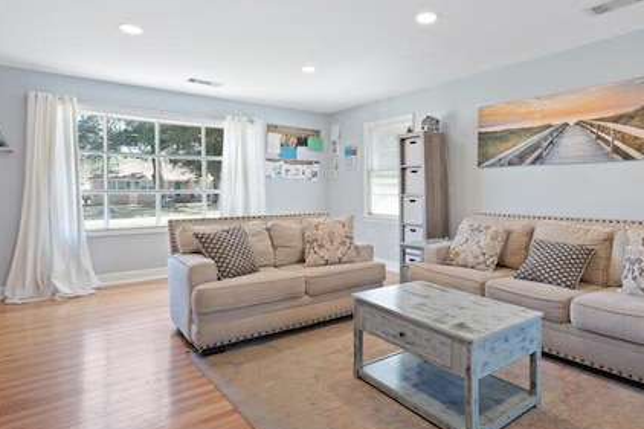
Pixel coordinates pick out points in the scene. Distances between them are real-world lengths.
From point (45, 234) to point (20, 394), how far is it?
104 inches

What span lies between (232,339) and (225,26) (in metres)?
2.40

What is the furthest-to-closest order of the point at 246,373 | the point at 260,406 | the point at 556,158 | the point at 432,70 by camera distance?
the point at 432,70
the point at 556,158
the point at 246,373
the point at 260,406

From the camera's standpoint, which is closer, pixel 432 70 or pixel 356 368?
pixel 356 368

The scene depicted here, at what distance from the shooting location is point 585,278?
273cm

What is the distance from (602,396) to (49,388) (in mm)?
3167

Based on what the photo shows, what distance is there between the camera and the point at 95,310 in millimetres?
4263

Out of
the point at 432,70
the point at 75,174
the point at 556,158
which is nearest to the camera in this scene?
the point at 556,158

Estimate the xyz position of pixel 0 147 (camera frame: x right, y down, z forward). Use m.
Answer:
(-3.25, -0.73, 4.74)

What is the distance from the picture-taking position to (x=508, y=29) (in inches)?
116

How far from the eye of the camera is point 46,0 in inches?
118

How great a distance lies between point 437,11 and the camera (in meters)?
2.74

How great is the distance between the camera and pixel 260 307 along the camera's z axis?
123 inches

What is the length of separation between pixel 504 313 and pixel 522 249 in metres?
1.40

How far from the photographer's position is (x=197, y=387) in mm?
2582

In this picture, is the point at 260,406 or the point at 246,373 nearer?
the point at 260,406

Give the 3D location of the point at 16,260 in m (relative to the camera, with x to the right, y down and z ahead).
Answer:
(-3.07, 0.44, 4.76)

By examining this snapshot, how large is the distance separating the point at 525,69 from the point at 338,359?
127 inches

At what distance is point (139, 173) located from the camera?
5559 millimetres

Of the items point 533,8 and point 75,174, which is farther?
point 75,174

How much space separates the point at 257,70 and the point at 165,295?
8.60ft

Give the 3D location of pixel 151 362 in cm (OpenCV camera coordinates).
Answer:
(-109, 98, 298)

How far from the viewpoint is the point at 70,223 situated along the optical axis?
501cm
